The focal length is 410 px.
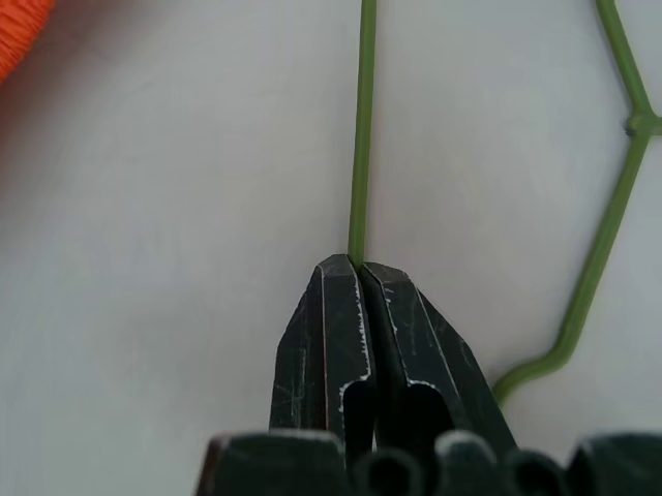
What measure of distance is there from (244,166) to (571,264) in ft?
0.294

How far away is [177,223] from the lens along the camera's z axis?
111mm

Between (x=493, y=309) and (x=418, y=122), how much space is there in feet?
0.172

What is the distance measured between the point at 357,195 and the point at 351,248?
1.4 centimetres

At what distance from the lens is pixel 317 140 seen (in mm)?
108

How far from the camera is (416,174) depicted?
4.21 inches

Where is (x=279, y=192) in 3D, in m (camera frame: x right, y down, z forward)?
(-0.012, -0.015, 0.109)

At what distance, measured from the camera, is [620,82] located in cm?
11.3

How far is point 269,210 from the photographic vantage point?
0.109 m

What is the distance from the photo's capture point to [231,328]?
0.108 m

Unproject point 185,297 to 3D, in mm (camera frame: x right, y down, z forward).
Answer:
(-37, 13, 109)

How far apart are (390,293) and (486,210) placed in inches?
1.94

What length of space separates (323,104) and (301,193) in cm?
2.4

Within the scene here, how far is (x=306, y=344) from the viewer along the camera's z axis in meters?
0.065

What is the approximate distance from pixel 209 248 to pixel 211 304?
15 mm

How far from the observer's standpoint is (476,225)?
106mm

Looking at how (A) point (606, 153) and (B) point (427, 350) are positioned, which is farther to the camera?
(A) point (606, 153)

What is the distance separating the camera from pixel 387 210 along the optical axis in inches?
4.20

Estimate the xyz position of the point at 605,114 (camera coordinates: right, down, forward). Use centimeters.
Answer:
(7.7, -3.7, 11.1)

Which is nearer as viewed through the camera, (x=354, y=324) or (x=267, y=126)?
(x=354, y=324)

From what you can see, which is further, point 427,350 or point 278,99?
point 278,99
